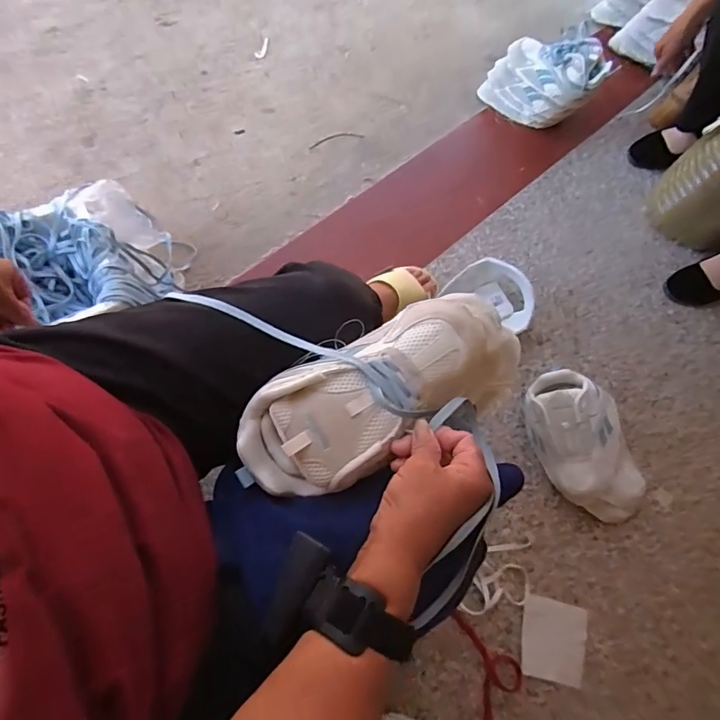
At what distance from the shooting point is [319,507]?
1.237 ft

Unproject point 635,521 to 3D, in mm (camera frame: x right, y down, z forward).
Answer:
(496, 291, 844)

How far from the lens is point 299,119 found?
43.67 inches

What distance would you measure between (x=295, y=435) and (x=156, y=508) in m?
0.109

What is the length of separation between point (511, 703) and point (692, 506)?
18.80 inches

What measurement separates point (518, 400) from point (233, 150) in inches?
32.39

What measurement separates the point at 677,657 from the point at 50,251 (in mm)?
1225

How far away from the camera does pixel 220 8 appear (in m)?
1.267

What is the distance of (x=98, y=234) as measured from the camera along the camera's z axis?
742mm

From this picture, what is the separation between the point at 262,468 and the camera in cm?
39.0

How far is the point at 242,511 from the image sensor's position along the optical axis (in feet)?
1.252

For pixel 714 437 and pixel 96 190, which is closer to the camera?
pixel 96 190

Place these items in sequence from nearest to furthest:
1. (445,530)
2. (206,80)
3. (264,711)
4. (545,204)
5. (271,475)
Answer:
(264,711) → (445,530) → (271,475) → (545,204) → (206,80)

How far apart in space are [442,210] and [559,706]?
910 millimetres

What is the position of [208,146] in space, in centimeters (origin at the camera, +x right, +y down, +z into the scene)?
(-34.3, -48.5, 106.5)

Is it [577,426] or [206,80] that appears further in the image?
[206,80]

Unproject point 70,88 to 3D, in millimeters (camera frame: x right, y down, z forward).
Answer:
(-697, -653, 1127)

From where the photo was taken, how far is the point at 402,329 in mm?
407

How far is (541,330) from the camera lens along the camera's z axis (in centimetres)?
94.4

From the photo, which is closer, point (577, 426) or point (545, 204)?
point (577, 426)

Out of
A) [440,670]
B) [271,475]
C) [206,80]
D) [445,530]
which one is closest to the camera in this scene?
[445,530]

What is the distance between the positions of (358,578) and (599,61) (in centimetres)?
110.8

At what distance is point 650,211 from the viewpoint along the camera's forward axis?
3.423 ft
